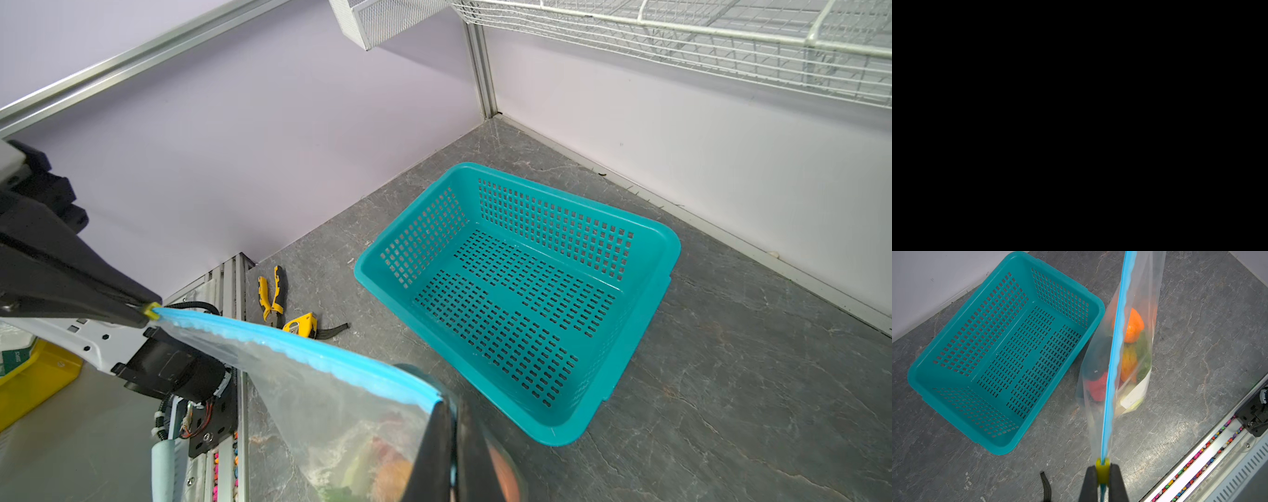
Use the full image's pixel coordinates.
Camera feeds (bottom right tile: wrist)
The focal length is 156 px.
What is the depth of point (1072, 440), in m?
0.380
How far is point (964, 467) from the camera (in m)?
0.370
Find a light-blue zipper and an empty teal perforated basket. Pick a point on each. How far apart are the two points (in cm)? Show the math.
Light-blue zipper: pixel (1114, 359), depth ≈ 10.0 cm
Empty teal perforated basket: pixel (1004, 354), depth ≈ 41.9 cm
Offset across the image ≈ 27.4 cm
Depth offset = 41.9 - 10.0 = 31.9 cm
Total distance = sqrt(offset across the image^2 + depth offset^2) = sqrt(27.4^2 + 31.9^2) = 42.1 cm
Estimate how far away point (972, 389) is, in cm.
39.0
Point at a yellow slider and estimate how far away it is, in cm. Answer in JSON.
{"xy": [1102, 468], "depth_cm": 8.9}
